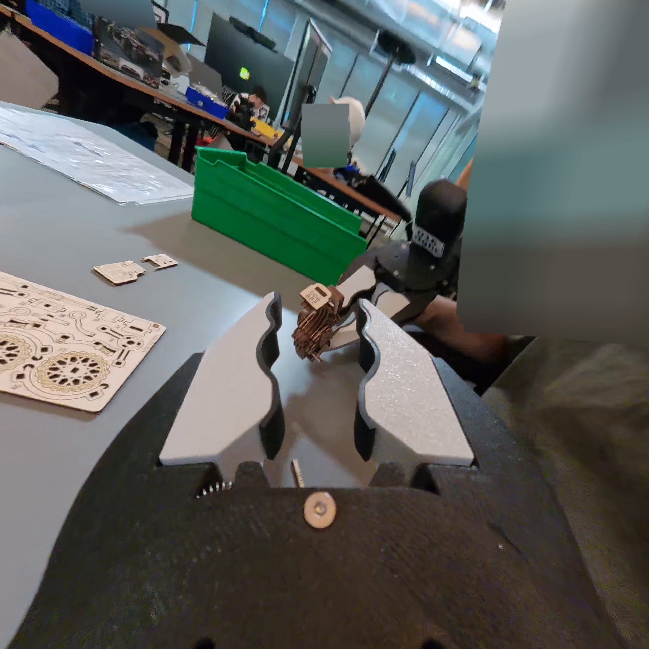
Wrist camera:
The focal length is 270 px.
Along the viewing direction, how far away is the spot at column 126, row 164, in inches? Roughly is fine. 19
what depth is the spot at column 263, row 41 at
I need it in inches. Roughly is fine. 184
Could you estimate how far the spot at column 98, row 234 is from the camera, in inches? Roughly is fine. 12
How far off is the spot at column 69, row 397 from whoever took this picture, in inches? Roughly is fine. 6
